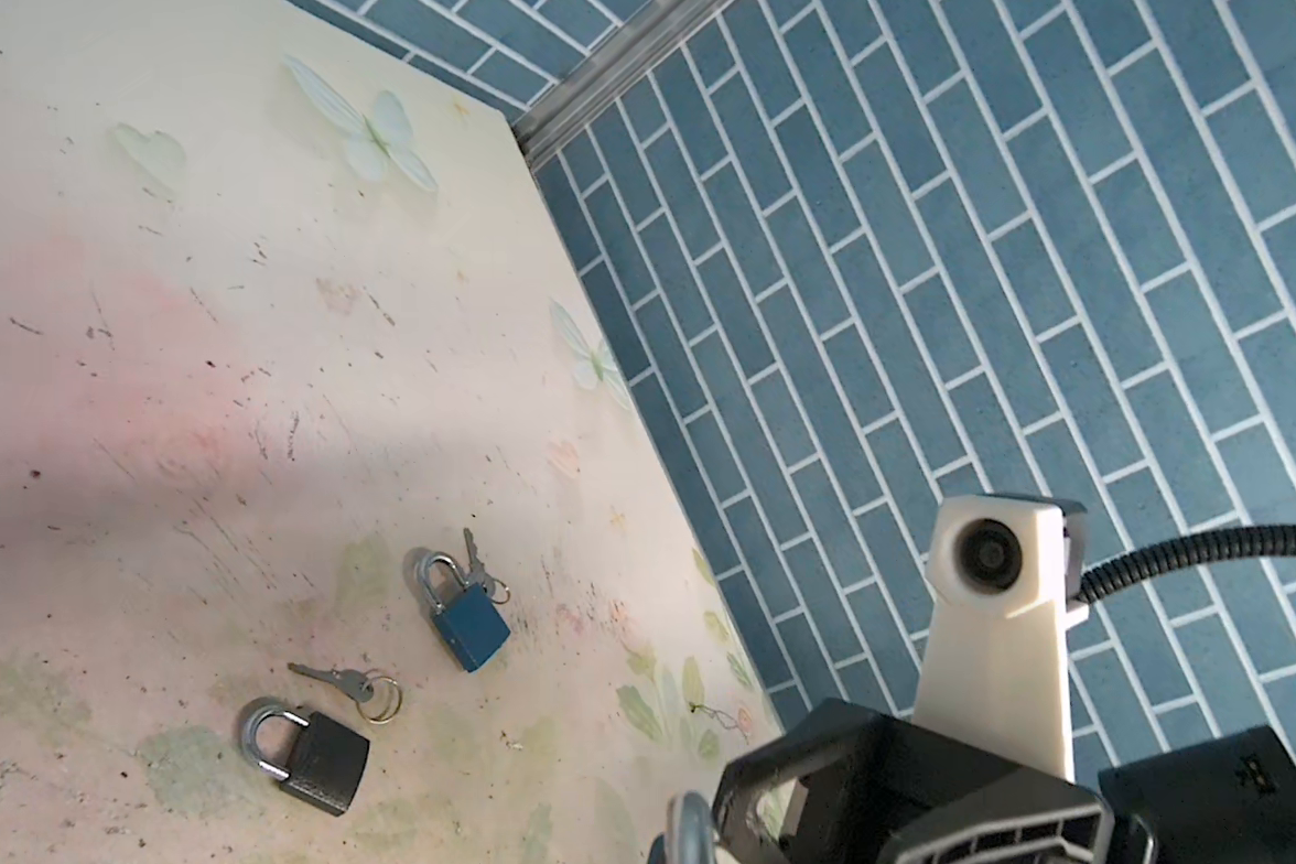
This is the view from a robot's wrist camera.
In standard image coordinates, where y grows downward, which of the black lock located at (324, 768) or the blue padlock has the smaller y value? the blue padlock
With the camera held level facing south, which way from centre lies the black lock, east or west? east
